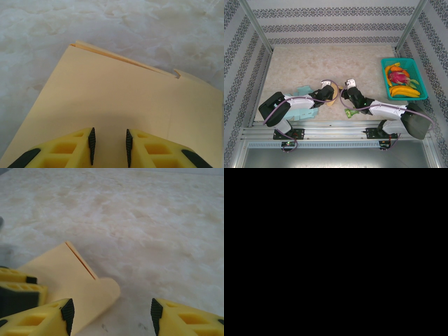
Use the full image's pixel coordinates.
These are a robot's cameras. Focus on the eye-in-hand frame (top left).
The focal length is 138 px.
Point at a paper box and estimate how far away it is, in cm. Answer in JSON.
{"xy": [122, 98], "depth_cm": 10.8}
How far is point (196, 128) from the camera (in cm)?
10.4
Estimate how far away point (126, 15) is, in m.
0.20
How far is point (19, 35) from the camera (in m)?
0.17
